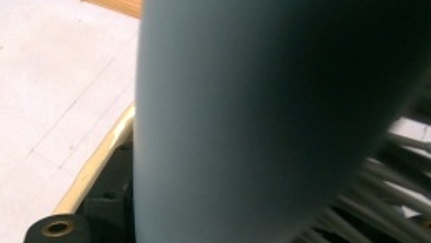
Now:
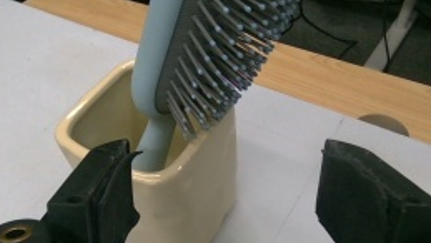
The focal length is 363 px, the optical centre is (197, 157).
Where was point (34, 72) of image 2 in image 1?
[9, 66]
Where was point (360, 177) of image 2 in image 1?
on the gripper
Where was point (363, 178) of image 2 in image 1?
on the gripper
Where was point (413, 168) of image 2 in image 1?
out of view
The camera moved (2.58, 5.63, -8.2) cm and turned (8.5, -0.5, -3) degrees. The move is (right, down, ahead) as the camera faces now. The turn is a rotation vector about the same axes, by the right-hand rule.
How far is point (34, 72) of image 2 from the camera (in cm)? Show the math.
In image 1: (9, 66)
Lens distortion: small
With the camera's turn undone = (9, 66) rotated by (-8.5, 0.5, 3) degrees = (22, 113)
Shift in y = 113 - 72 = 41 px
Pixels from centre = 113 - 157 = -44 px
Depth = (focal length * move down - pixels from centre * move ahead) / shift = (363 * 5.63 - (-44) * (-8.2)) / 41 = (2043.69 - 360.8) / 41 = 1682.89 / 41 = 41.0 cm
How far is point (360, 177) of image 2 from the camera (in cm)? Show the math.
In image 1: it moves with the camera, so can't triangulate
Depth by eye: about 8.4 cm
